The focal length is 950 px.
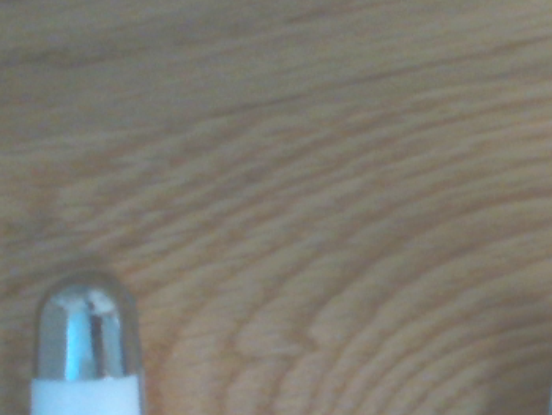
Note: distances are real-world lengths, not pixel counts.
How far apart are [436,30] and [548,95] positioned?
0.064 ft

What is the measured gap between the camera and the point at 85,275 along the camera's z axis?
138 mm

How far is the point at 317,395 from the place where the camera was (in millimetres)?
144

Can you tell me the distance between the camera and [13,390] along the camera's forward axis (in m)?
0.15

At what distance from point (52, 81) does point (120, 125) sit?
0.038 ft

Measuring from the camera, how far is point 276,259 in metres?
0.14

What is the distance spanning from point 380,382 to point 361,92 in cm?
4.4

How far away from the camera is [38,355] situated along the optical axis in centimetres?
13.4

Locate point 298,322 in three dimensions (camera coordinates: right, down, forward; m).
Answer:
(0.003, 0.017, 0.144)

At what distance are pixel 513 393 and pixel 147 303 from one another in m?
0.06

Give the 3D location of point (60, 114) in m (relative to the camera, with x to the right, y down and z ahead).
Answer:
(-0.032, -0.014, 0.145)

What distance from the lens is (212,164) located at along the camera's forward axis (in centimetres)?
14.4

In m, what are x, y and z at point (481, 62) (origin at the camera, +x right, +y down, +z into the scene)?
(0.031, -0.022, 0.142)

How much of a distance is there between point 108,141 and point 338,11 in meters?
0.04

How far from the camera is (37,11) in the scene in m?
0.14

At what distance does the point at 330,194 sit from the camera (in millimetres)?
143

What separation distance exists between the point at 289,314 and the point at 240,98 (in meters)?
0.03

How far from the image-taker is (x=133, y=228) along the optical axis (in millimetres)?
145
